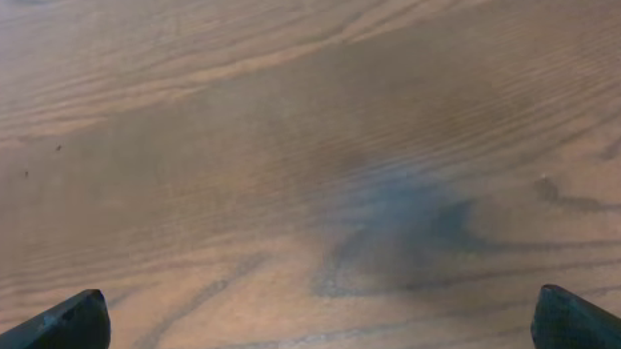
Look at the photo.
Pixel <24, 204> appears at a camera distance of 402 mm.
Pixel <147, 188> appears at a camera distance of 380 mm.
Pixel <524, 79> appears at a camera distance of 345 mm.
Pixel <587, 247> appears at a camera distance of 282 mm.
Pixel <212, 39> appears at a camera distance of 442 mm.
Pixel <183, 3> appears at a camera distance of 476 mm.
